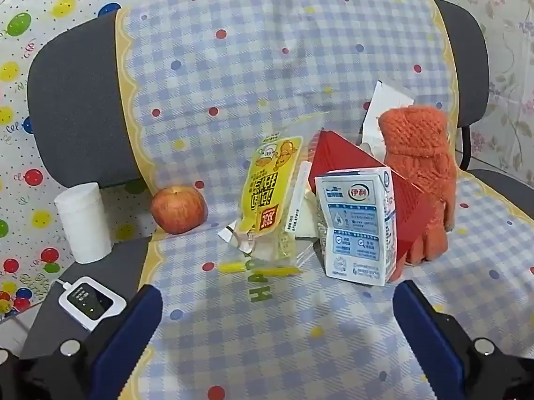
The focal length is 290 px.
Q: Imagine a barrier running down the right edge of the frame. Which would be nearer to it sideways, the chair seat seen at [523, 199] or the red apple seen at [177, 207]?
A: the chair seat
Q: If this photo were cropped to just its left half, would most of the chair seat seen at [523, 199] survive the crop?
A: no
